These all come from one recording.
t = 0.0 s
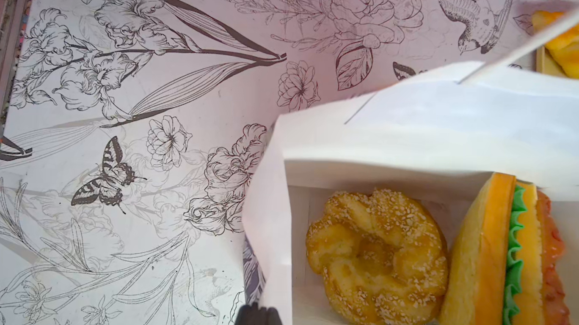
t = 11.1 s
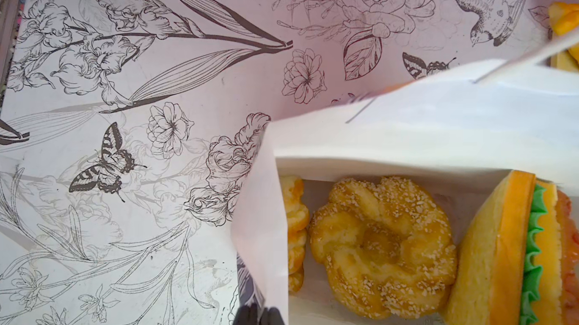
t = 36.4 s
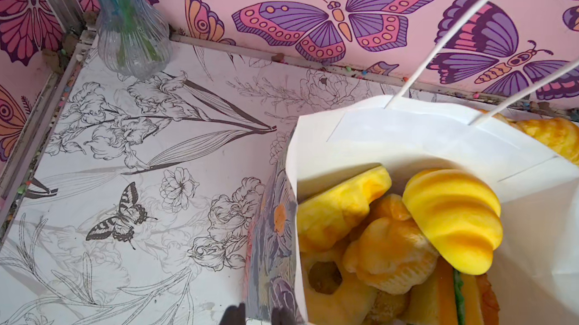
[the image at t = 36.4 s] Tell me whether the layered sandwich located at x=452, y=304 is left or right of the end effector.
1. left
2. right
2.
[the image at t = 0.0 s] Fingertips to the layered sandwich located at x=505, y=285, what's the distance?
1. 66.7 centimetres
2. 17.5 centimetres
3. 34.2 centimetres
2.
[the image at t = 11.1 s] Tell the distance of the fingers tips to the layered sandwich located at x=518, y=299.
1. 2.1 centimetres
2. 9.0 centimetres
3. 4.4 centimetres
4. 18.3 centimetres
4.
